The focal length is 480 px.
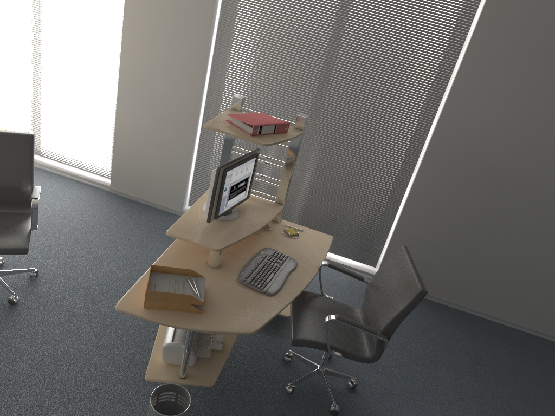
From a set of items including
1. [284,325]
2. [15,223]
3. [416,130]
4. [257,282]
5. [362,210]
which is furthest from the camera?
[362,210]

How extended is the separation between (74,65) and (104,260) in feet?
6.33

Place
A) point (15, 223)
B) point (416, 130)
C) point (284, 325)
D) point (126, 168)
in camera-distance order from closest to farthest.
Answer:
point (15, 223)
point (284, 325)
point (416, 130)
point (126, 168)

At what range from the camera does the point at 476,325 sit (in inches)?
170

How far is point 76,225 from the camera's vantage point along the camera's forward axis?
4265mm

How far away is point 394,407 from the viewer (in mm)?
3260

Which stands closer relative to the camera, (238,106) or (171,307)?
(171,307)

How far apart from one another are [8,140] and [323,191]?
2556 millimetres

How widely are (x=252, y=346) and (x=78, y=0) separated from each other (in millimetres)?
3342

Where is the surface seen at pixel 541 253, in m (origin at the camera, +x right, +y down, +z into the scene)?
(2.26, 0.39, 4.11)

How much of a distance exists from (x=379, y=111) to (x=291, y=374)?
87.0 inches

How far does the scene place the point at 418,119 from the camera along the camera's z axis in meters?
3.97

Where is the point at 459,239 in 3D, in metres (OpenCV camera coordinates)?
(1.60, 0.27, 4.23)

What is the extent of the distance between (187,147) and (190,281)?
2.13 m

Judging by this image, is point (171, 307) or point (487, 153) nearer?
point (171, 307)

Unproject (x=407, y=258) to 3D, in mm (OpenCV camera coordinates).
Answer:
(797, 310, 2940)

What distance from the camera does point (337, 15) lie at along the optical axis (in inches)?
150

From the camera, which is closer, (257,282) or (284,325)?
(257,282)

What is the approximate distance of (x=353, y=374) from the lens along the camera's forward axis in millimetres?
3445

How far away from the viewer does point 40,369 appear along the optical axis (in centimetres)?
289

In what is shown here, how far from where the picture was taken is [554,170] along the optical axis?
381 cm

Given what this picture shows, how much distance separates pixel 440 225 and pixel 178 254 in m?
2.40

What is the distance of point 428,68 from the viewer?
3.80 metres
